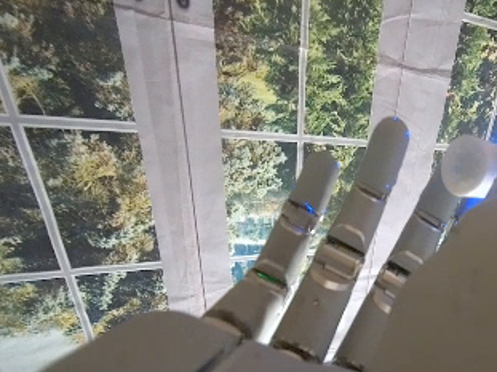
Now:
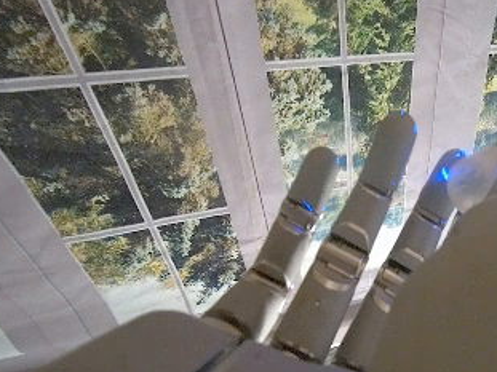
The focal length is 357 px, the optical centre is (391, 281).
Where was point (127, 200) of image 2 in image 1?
[43, 245]
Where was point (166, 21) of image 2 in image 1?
[122, 80]
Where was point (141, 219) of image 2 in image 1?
[57, 266]
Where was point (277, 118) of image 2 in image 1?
[226, 181]
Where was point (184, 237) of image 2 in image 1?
[105, 289]
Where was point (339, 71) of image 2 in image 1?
[295, 146]
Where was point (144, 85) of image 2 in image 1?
[86, 134]
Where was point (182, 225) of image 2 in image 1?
[105, 277]
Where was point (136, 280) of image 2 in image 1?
[38, 332]
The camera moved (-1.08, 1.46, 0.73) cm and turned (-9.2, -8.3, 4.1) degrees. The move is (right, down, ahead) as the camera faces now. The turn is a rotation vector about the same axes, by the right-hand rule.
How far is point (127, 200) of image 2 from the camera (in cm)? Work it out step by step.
In image 1: (43, 245)
Lens distortion: small, but non-square pixels can throw off triangulation
Depth ≈ 52.8 cm
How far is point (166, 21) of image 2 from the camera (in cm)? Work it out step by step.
In image 1: (122, 80)
Lens distortion: small, but non-square pixels can throw off triangulation
Depth ≈ 42.7 cm
